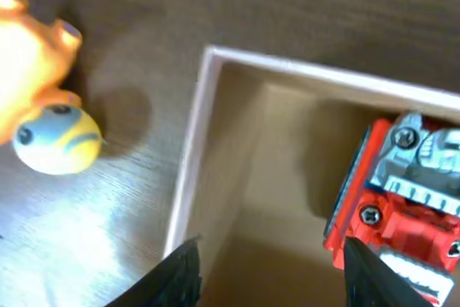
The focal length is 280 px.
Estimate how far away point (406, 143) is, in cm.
13.2
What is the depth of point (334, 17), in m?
0.194
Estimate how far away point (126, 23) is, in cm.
23.7
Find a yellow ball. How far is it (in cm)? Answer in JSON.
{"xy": [57, 139], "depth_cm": 20.7}
